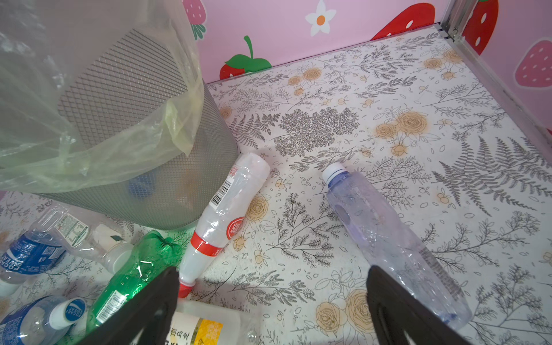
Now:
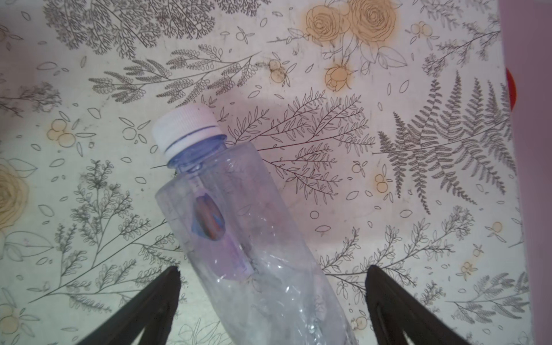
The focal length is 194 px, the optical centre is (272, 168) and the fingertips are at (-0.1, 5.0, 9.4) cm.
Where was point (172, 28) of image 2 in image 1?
[318, 144]
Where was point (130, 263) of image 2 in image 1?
[306, 236]
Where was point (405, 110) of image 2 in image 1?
[447, 159]
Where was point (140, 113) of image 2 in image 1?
[308, 174]
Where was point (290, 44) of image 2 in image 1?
[370, 140]
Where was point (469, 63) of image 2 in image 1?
[487, 131]
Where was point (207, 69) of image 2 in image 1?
[333, 155]
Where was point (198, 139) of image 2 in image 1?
[339, 173]
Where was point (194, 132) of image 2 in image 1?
[336, 171]
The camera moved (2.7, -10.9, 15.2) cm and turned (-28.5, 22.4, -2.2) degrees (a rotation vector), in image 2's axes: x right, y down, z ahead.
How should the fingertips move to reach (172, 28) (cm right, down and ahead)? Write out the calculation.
Same point in image 1: (318, 144)
Lens distortion: small
Corrected for the turn = (318, 144) rotated by (28.5, -22.4, 2.2) degrees = (244, 30)
Disparity in x = 244 - 172 = 72 px
Pixels from centre = 244 - 272 = -28 px
Depth = (focal length * move right - pixels from centre * move ahead) / disparity = (194 * 2.7 - (-28) * 15.2) / 72 = (523.8 - (-425.6)) / 72 = 949.4 / 72 = 13.2 cm
Right of the camera: about -6.8 cm
Down from the camera: about -8.9 cm
From the fingertips = (right, down, depth) - fingertips = (-6.8, -8.9, 13.2) - (-0.1, 5.0, 9.4) = (-6.7, -13.9, 3.8) cm
If I closed now, would that point be between the fingertips? no
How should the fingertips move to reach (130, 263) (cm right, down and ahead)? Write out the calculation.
Same point in image 1: (306, 236)
Lens distortion: small
Corrected for the turn = (306, 236) rotated by (28.5, -22.4, 2.2) degrees = (227, 135)
Disparity in y = 135 - 263 = -128 px
Pixels from centre = 135 - 168 = -33 px
Depth = (focal length * move down - pixels from centre * move ahead) / disparity = (194 * (-10.9) - (-33) * 15.2) / (-128) = (-2114.6 - (-501.6)) / (-128) = -1613 / (-128) = 12.6 cm
Right of the camera: about -9.3 cm
Down from the camera: about 5.8 cm
From the fingertips = (right, down, depth) - fingertips = (-9.3, 5.8, 12.6) - (-0.1, 5.0, 9.4) = (-9.2, 0.8, 3.2) cm
If I closed now, would that point be between the fingertips? no
